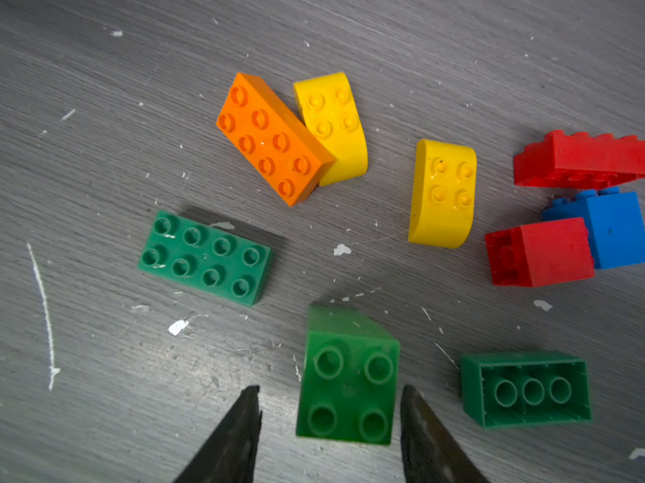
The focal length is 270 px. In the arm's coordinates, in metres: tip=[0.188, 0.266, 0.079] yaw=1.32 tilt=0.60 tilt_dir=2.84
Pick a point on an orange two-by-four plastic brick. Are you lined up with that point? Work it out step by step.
Orange two-by-four plastic brick: at (258, 123)
Where the gripper would land if lowered straight down: (336, 398)
Error right in the picture ≈ -0.041 m
Error up in the picture ≈ 0.116 m
Picture right, in the arm's axes = (cos(yaw), sin(yaw)) = (cos(1.32), sin(1.32)) = (0.248, 0.969)
Picture up, in the arm's axes = (-sin(yaw), cos(yaw)) = (-0.969, 0.248)
Move = error right × picture right + error up × picture up = -0.041 × (0.248, 0.969) + 0.116 × (-0.969, 0.248) = (-0.123, -0.011) m
New position = tip + move = (0.188, 0.266) + (-0.123, -0.011) = (0.065, 0.255) m
Distance to move = √((-0.123)² + (-0.011)²) = 0.123 m
Lined up (within 0.02 m)? 0.123 ≥ 0.02, so no
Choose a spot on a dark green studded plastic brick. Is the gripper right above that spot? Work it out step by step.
Dark green studded plastic brick: at (519, 388)
Where the gripper would land if lowered straight down: (336, 398)
Error right in the picture ≈ 0.103 m
Error up in the picture ≈ -0.015 m (measured parallel to the ground, though from here the point appears above the landing spot)
Picture right, in the arm's axes = (cos(yaw), sin(yaw)) = (cos(1.32), sin(1.32)) = (0.248, 0.969)
Picture up, in the arm's axes = (-sin(yaw), cos(yaw)) = (-0.969, 0.248)
Move = error right × picture right + error up × picture up = 0.103 × (0.248, 0.969) + (-0.015) × (-0.969, 0.248) = (0.040, 0.096) m
New position = tip + move = (0.188, 0.266) + (0.040, 0.096) = (0.228, 0.362) m
Distance to move = √(0.040² + 0.096²) = 0.104 m
Lined up (within 0.02 m)? 0.104 ≥ 0.02, so no
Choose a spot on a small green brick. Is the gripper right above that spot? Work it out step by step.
Small green brick: at (191, 254)
Where the gripper would land if lowered straight down: (336, 398)
Error right in the picture ≈ -0.075 m
Error up in the picture ≈ 0.051 m
Picture right, in the arm's axes = (cos(yaw), sin(yaw)) = (cos(1.32), sin(1.32)) = (0.248, 0.969)
Picture up, in the arm's axes = (-sin(yaw), cos(yaw)) = (-0.969, 0.248)
Move = error right × picture right + error up × picture up = -0.075 × (0.248, 0.969) + 0.051 × (-0.969, 0.248) = (-0.068, -0.060) m
New position = tip + move = (0.188, 0.266) + (-0.068, -0.060) = (0.120, 0.206) m
Distance to move = √((-0.068)² + (-0.060)²) = 0.091 m
Lined up (within 0.02 m)? 0.091 ≥ 0.02, so no
